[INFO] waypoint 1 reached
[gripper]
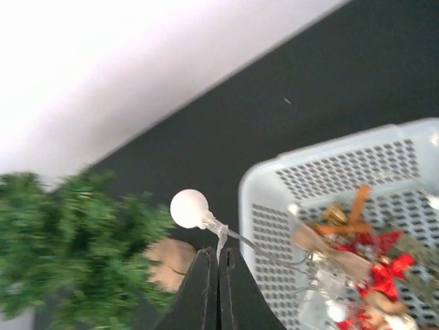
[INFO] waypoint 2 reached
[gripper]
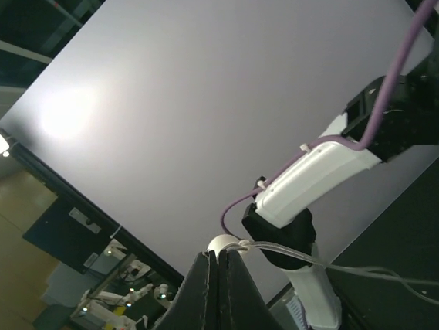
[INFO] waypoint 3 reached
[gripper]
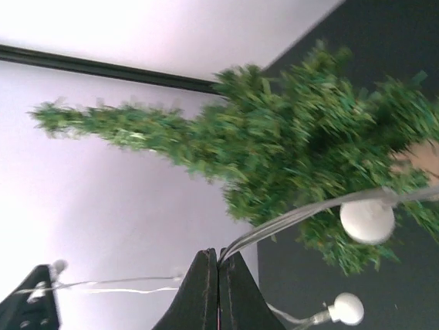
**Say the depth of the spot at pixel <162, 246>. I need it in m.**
0.802 meters.

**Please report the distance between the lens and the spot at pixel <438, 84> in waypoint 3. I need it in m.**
0.430 meters.

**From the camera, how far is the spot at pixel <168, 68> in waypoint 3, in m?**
0.850 meters.

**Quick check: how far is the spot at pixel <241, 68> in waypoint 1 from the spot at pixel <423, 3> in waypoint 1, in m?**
0.328 meters.

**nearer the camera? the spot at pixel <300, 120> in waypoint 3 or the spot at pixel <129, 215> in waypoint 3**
The spot at pixel <300, 120> in waypoint 3.

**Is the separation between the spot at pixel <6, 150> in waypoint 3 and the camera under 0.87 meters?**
Yes.

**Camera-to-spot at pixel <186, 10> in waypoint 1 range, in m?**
0.520 meters.

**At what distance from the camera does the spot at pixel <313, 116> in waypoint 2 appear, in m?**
0.860 meters.

